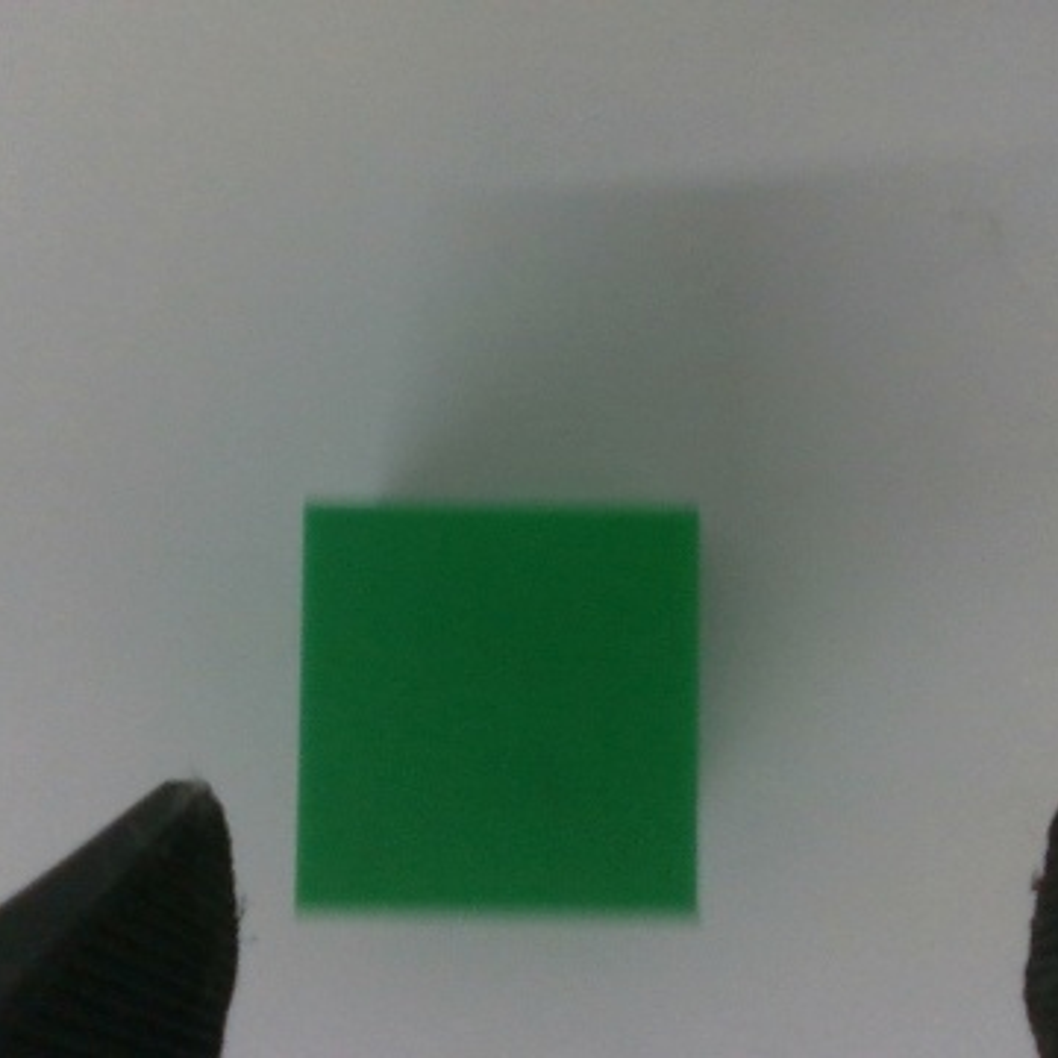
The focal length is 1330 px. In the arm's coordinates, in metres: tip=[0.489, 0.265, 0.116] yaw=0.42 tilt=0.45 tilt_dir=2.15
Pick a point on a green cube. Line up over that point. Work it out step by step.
Green cube: pixel (498, 706)
Going straight down, the gripper lands at: (641, 808)
Error right in the picture ~ -0.018 m
Error up in the picture ~ 0.014 m
Picture right, in the arm's axes = (cos(yaw), sin(yaw)) = (cos(0.42), sin(0.42)) = (0.913, 0.408)
Picture up, in the arm's axes = (-sin(yaw), cos(yaw)) = (-0.408, 0.913)
Move = error right * picture right + error up * picture up = -0.018 * (0.913, 0.408) + 0.014 * (-0.408, 0.913) = (-0.022, 0.005) m
Goal = tip + move = (0.489, 0.265) + (-0.022, 0.005) = (0.467, 0.270) m
Distance to move = sqrt((-0.022)**2 + 0.005**2) = 0.023 m
Lined up before the move (within 0.02 m)? 0.023 >= 0.02, so no
